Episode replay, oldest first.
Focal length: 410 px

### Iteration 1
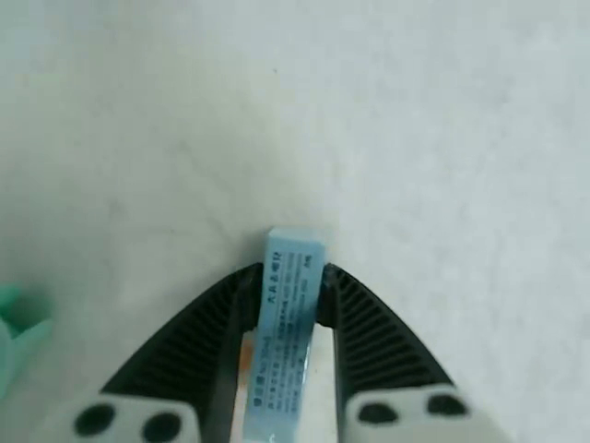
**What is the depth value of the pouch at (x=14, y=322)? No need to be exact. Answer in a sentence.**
That's 150 millimeters.

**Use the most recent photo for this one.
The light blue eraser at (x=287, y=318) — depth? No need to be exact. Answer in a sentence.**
The depth is 124 millimeters.

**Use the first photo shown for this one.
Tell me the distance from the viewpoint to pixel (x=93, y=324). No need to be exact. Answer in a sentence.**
The camera is 151 millimeters from pixel (x=93, y=324).


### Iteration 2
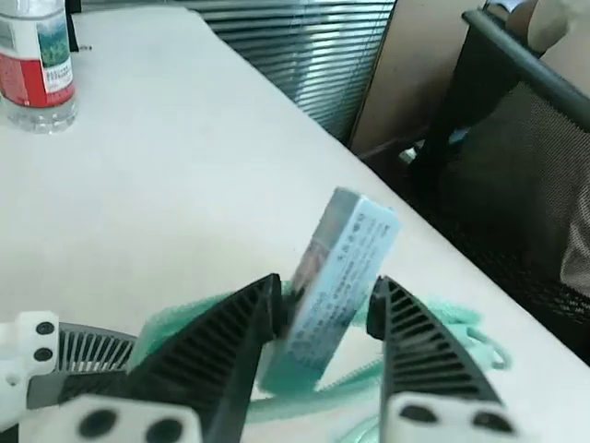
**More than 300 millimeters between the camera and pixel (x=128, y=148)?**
yes

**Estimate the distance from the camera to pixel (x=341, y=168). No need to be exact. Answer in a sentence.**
The depth is 487 millimeters.

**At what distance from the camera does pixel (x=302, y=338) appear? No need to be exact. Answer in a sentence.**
It's roughly 133 millimeters from the lens.


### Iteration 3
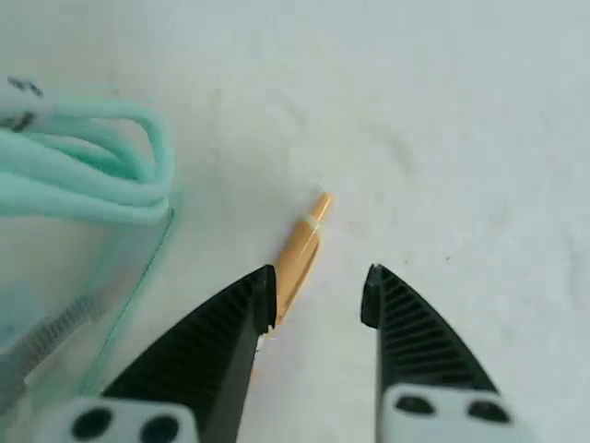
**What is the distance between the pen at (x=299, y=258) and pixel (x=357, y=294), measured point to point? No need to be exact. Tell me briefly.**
Somewhere around 30 millimeters.

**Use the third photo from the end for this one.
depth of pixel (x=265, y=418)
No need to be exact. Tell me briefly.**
Estimated at 130 millimeters.

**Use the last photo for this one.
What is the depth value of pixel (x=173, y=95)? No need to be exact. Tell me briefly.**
Somewhere near 176 millimeters.

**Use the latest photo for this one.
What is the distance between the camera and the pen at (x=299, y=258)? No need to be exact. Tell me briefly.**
Maybe 173 millimeters.

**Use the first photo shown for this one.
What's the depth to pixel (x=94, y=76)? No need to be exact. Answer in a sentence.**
The camera is 135 millimeters from pixel (x=94, y=76).

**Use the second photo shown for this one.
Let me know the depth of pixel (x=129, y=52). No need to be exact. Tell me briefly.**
Looks like 513 millimeters.

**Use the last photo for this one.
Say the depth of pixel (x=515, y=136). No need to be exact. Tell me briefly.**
Close to 170 millimeters.

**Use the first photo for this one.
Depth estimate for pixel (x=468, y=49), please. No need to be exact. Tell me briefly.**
136 millimeters or so.

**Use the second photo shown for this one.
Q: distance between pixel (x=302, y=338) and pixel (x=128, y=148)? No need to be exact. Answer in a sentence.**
They're about 349 millimeters apart.

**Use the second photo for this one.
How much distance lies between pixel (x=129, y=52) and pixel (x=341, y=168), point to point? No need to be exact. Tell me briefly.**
About 298 millimeters.

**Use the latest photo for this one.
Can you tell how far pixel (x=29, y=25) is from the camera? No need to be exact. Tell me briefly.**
Approximately 176 millimeters.

